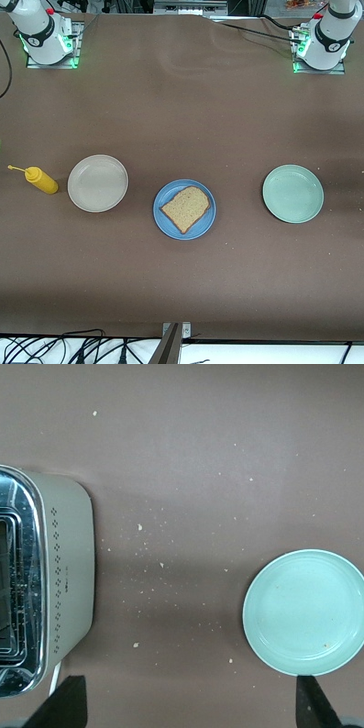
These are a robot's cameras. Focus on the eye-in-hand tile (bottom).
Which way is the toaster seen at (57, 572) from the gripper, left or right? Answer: left
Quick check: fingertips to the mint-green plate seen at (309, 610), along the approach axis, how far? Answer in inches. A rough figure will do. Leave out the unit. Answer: 15
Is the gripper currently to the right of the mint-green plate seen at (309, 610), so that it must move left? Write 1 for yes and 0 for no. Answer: 0
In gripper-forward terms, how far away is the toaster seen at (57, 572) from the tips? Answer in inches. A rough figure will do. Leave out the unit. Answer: 9
